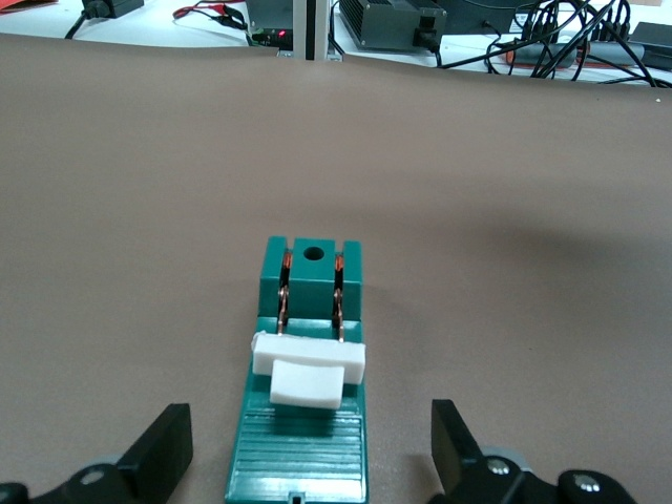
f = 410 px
Measured from the camera, point (x=566, y=422) is 0.171m away.
Point (x=456, y=265) and point (x=158, y=406) are 0.172m apart.
The image puts point (x=456, y=265) at a depth of 0.241m.
From the lens, point (x=610, y=65) is about 0.599m away.
Point (x=158, y=406) is at a depth of 0.164m.
Of point (x=98, y=309) and point (x=363, y=66), the more distant from the viewpoint is point (x=363, y=66).
